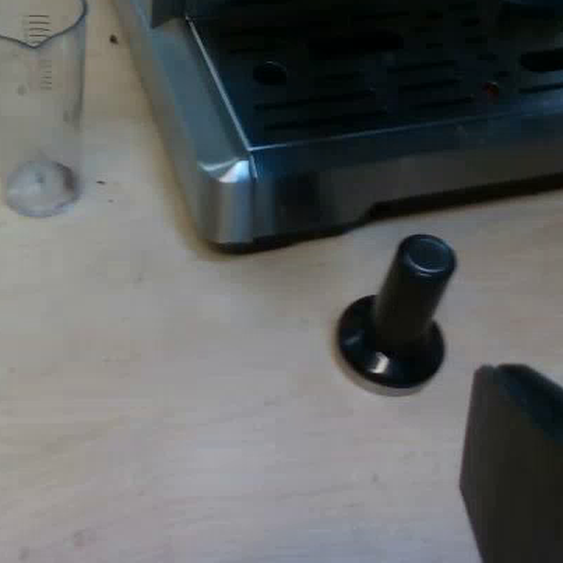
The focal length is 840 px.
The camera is 32.5 centimetres above the work surface.
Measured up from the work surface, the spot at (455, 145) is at 5.2 centimetres.
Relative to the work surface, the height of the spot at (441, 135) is 5.5 centimetres.
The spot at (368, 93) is 5.6 centimetres above the work surface.
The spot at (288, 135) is 5.6 centimetres above the work surface.
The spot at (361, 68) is 5.6 centimetres above the work surface.
